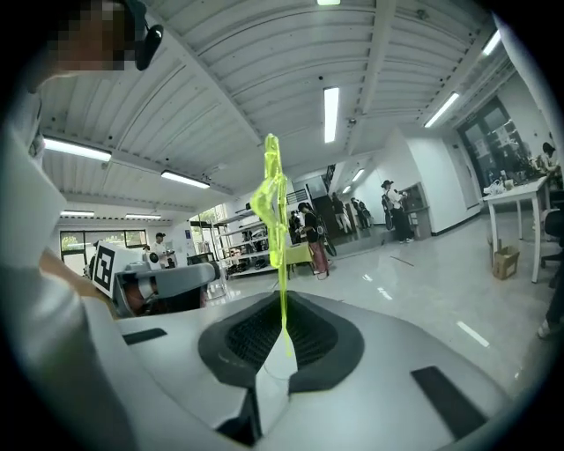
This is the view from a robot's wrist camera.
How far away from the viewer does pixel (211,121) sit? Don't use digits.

one hundred sixty-two centimetres

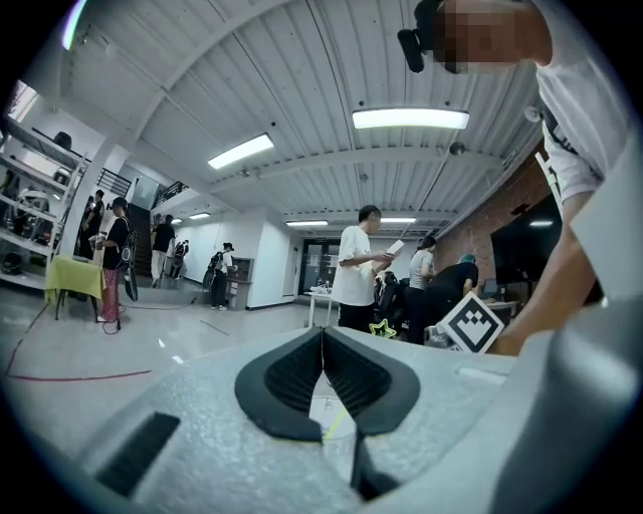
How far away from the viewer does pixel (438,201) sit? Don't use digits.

two hundred ninety-six centimetres

